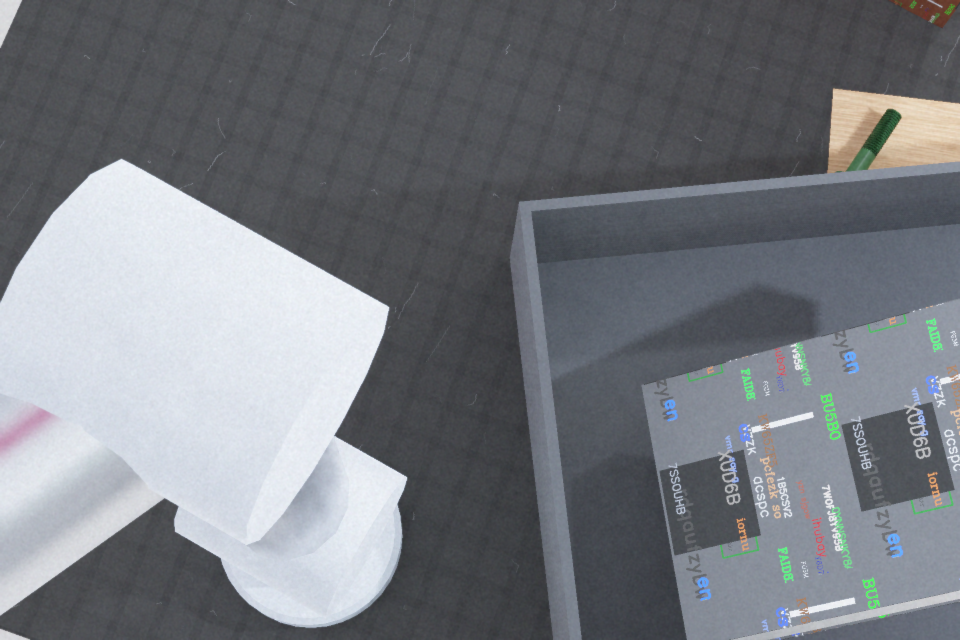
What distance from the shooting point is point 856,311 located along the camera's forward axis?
1.071m

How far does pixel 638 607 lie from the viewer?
102.1 centimetres

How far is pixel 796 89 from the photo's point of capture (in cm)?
111.1

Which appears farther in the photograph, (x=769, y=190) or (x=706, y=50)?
(x=706, y=50)

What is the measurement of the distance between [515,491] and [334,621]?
14.2 cm

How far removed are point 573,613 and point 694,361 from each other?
0.740ft

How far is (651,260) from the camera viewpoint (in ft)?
3.528

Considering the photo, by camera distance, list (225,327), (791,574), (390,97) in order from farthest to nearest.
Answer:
(390,97) → (791,574) → (225,327)

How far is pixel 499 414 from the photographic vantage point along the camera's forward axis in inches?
41.38

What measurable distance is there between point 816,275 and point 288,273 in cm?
65.4

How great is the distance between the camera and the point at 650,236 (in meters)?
1.038

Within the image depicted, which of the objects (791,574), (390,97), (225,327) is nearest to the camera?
(225,327)

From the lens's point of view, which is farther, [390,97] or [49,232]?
[390,97]

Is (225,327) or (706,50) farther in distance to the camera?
(706,50)

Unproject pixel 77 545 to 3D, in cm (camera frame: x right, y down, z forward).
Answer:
(-12.5, 7.0, 50.6)

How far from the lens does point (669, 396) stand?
3.214 feet

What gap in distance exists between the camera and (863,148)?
1.086 m

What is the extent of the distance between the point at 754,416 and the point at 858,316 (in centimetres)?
15.8

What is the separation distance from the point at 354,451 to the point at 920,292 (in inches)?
16.80

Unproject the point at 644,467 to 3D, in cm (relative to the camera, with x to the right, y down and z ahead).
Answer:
(10.6, 9.5, 104.2)

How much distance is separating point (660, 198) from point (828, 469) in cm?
18.6

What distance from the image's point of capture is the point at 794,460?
93.5 cm

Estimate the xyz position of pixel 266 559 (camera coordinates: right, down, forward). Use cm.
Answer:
(-11.0, 12.3, 83.8)
